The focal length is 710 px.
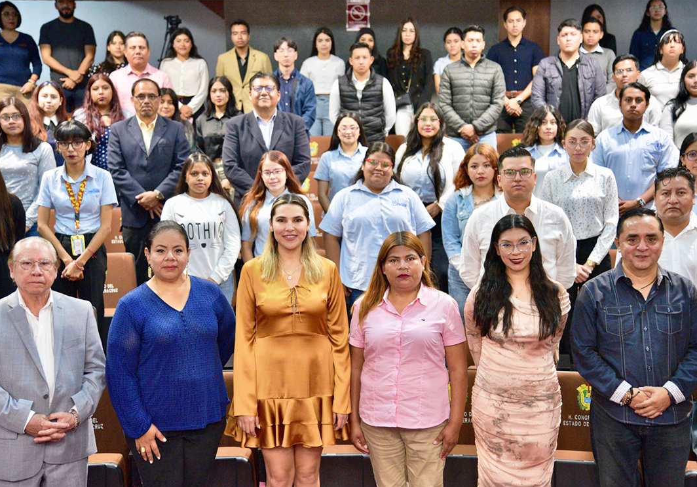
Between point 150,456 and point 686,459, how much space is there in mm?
1898

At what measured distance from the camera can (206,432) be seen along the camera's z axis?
253 cm

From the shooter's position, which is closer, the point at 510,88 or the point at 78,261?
the point at 78,261

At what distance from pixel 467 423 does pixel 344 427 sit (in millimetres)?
721

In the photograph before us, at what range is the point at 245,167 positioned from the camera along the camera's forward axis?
171 inches

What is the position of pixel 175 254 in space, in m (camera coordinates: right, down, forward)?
(-0.62, 0.04, 2.55)

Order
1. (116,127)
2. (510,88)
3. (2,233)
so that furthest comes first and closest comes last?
(510,88) → (116,127) → (2,233)

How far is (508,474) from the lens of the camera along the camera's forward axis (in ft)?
8.21

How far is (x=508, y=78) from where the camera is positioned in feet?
20.4

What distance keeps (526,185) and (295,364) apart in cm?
138

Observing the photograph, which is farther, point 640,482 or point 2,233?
point 2,233

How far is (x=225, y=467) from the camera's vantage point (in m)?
2.91

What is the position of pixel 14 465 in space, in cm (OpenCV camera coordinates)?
(-114, 76, 241)

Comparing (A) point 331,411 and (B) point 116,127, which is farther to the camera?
(B) point 116,127

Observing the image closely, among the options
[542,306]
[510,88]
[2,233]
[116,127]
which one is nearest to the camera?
[542,306]

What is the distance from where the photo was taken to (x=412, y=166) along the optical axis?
4.44 metres

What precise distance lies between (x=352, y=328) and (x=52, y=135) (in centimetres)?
312

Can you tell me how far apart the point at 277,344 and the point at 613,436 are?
1250 mm

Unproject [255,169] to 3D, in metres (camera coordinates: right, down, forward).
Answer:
(-0.57, -0.45, 4.33)

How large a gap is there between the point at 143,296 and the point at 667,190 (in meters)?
2.29

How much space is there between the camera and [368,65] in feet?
18.5

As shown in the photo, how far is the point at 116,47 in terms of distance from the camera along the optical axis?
614cm

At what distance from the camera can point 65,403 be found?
8.18ft
